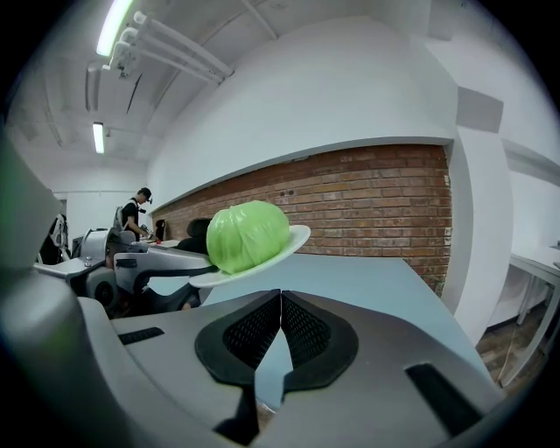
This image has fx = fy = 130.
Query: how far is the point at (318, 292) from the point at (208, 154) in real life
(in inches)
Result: 57.5
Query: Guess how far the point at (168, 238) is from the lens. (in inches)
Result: 88.5
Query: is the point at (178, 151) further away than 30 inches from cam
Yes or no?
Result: Yes
